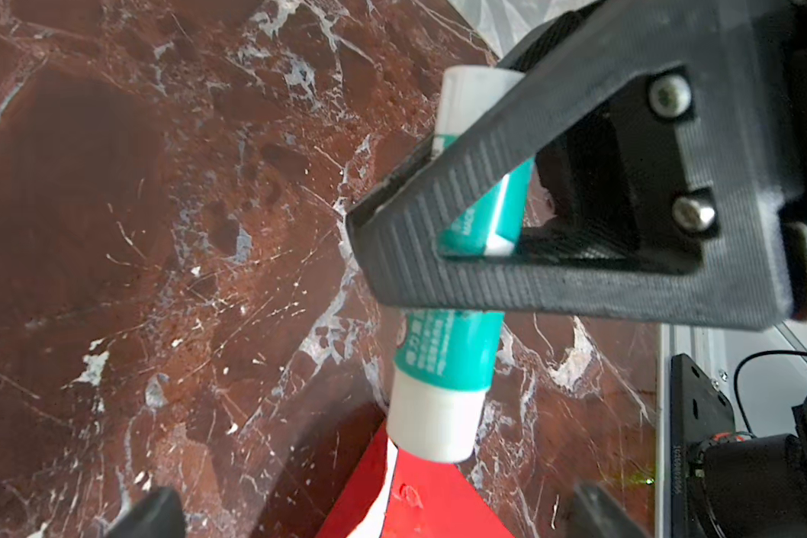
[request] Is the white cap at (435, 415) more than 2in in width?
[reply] No
